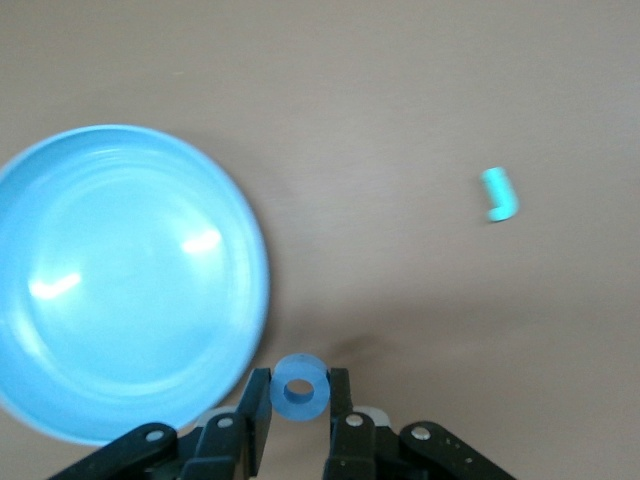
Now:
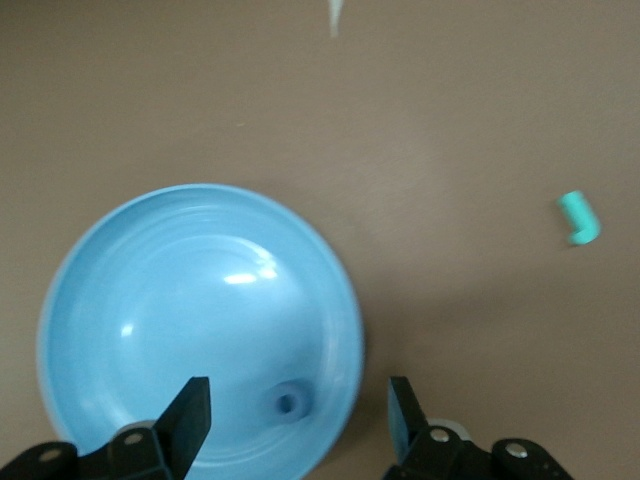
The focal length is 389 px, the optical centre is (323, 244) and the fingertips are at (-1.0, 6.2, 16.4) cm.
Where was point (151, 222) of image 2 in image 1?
[78, 161]
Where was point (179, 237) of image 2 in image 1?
[106, 179]
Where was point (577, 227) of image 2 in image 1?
[495, 203]
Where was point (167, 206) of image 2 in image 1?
[95, 146]
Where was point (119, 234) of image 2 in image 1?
[44, 170]
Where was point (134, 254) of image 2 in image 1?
[59, 192]
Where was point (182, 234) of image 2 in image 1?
[109, 176]
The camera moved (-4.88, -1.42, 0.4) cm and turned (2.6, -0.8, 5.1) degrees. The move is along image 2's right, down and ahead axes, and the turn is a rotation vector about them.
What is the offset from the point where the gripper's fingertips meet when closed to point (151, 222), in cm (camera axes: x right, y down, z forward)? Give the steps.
Match in image 1: (78, 161)
Lens distortion: small
Without the rotation = (78, 161) rotated by (-2.6, 0.8, -5.1) degrees = (82, 201)
Parallax in x = 82 - 151 = -69 px
Pixels from centre = 82 - 323 = -241 px
Depth = (focal length * move right - pixels from centre * move ahead) / parallax = (389 * (-4.88) - (-241) * 0.4) / (-69) = (-1898.32 - (-96.4)) / (-69) = -1801.92 / (-69) = 26.1 cm
Right of the camera = (x - centre x) * depth / focal length = (151 - 323) * 26.1 / 389 = -11.5 cm
Down from the camera = (y - centre y) * depth / focal length = (222 - 244) * 26.1 / 389 = -1.5 cm
From the fingertips = (right, down, depth) - fingertips = (-11.5, -1.5, 26.1) - (-1.0, 6.2, 16.4) = (-10.5, -7.7, 9.7) cm
Between the fingers? no
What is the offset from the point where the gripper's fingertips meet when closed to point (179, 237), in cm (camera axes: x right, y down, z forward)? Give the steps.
Match in image 1: (106, 179)
Lens distortion: small
Without the rotation = (106, 179) rotated by (-2.6, 0.8, -5.1) degrees = (110, 216)
Parallax in x = 110 - 179 = -69 px
Pixels from centre = 110 - 323 = -213 px
Depth = (focal length * move right - pixels from centre * move ahead) / parallax = (389 * (-4.88) - (-213) * 0.4) / (-69) = (-1898.32 - (-85.2)) / (-69) = -1813.12 / (-69) = 26.3 cm
Right of the camera = (x - centre x) * depth / focal length = (179 - 323) * 26.3 / 389 = -9.7 cm
Down from the camera = (y - centre y) * depth / focal length = (237 - 244) * 26.3 / 389 = -0.5 cm
From the fingertips = (right, down, depth) - fingertips = (-9.7, -0.5, 26.3) - (-1.0, 6.2, 16.4) = (-8.7, -6.7, 9.9) cm
Between the fingers? no
